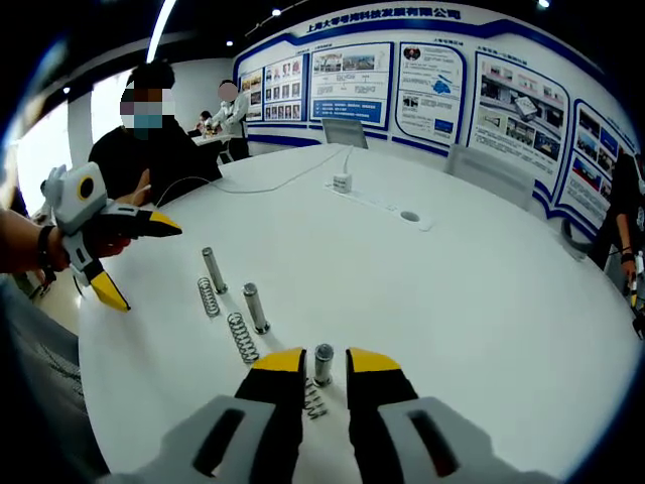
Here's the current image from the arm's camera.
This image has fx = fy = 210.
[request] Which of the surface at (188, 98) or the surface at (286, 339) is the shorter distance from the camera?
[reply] the surface at (286, 339)
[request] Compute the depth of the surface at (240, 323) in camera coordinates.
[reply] 0.19 m
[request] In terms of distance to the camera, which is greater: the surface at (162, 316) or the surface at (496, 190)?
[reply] the surface at (496, 190)
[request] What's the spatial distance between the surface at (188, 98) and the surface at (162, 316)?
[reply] 4.66 m
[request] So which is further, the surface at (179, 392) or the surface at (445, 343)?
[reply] the surface at (445, 343)
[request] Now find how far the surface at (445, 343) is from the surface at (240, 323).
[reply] 0.21 m
